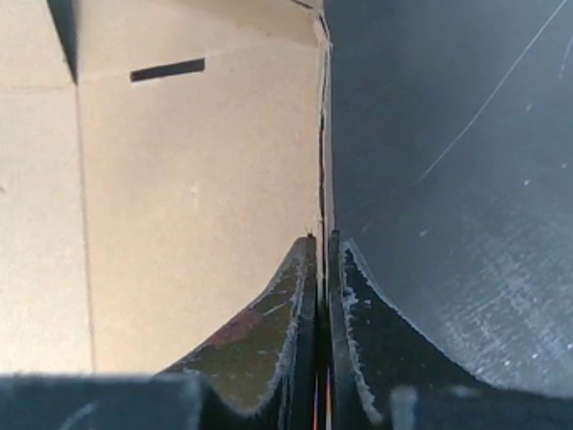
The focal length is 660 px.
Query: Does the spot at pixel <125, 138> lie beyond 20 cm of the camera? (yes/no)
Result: yes
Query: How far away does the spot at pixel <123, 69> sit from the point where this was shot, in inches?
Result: It's about 11.0 in away.
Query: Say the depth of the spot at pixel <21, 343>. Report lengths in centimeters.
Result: I'd say 32.1 cm.
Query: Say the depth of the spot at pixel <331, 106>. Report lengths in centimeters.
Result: Close to 27.9 cm.
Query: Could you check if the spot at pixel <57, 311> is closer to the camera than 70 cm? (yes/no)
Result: yes
